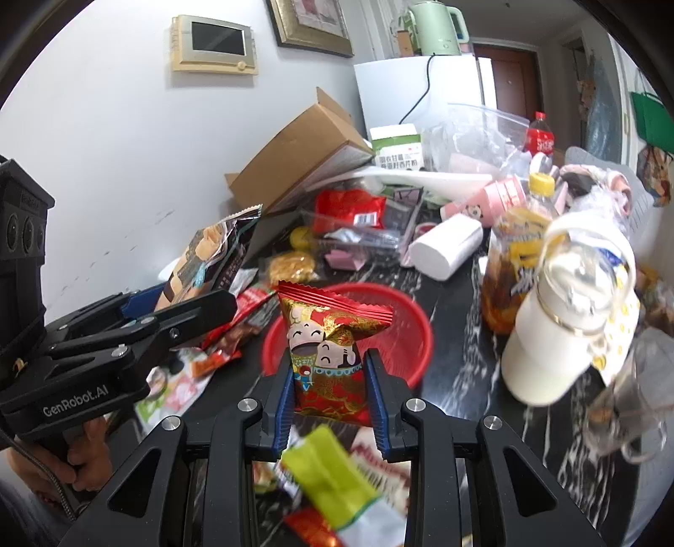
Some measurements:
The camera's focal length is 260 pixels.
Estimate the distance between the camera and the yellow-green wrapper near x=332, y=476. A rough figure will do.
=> 169 mm
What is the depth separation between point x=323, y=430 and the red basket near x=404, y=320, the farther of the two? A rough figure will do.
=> 87 mm
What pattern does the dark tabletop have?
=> White marble-like veins
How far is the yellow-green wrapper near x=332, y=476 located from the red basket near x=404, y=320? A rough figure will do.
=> 185 mm
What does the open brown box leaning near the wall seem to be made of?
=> It seems to be made of cardboard.
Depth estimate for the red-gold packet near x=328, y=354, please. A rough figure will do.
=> 98 mm
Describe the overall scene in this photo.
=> A gripper holds up a small shiny packet with cartoon faces over a cluttered dark table. The table is crowded with snack wrappers, a bowl, bottles, plastic bags and an open box. Behind it are a white wall with a small panel and a framed picture, and a doorway further back.
